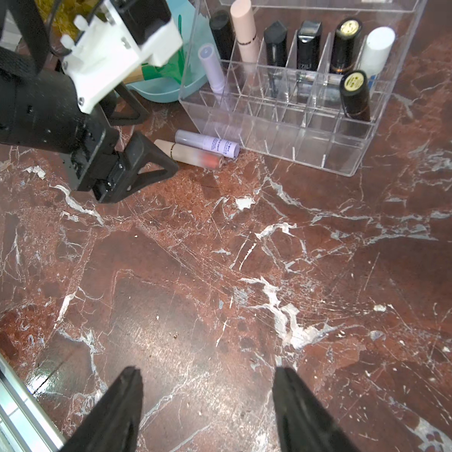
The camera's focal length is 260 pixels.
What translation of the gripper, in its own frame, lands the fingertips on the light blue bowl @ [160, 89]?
6.6 centimeters to the left, then 9.1 centimeters up, then 33.0 centimeters forward
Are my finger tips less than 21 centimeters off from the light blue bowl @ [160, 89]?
Nope
